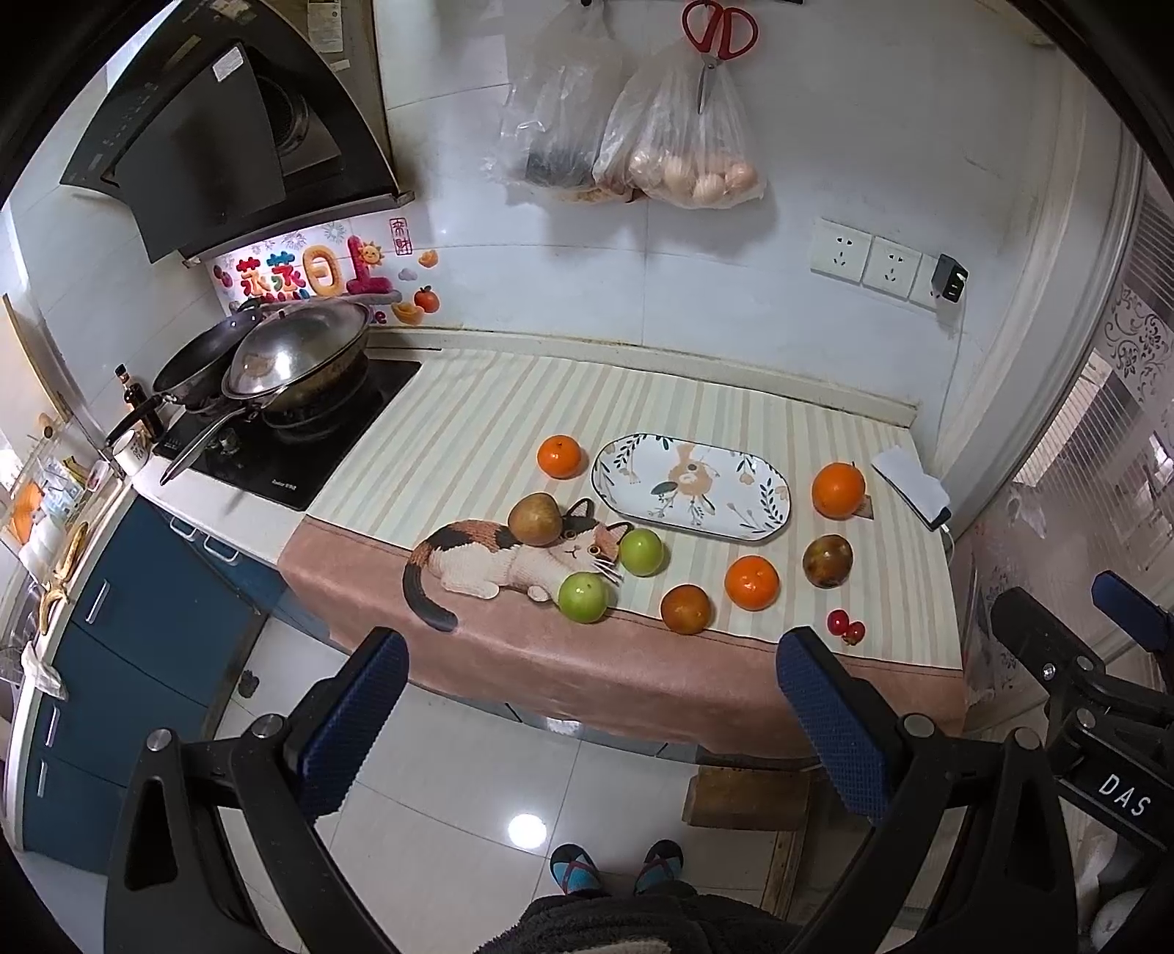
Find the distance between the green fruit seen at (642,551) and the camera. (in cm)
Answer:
51.6 cm
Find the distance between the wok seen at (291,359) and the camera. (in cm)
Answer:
61.6 cm
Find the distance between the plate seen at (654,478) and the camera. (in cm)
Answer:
63.9 cm
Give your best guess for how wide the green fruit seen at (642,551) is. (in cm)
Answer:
5.3 cm
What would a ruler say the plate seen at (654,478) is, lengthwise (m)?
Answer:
0.286 m
